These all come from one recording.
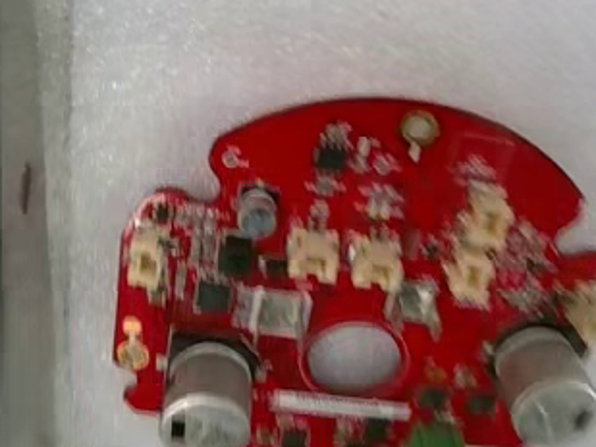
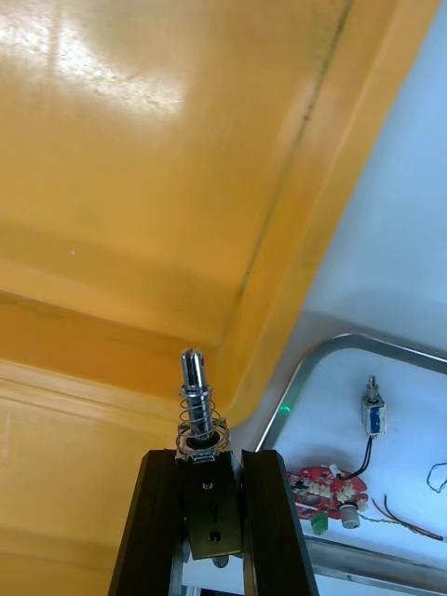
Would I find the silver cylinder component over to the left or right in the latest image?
right

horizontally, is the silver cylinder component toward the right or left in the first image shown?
right

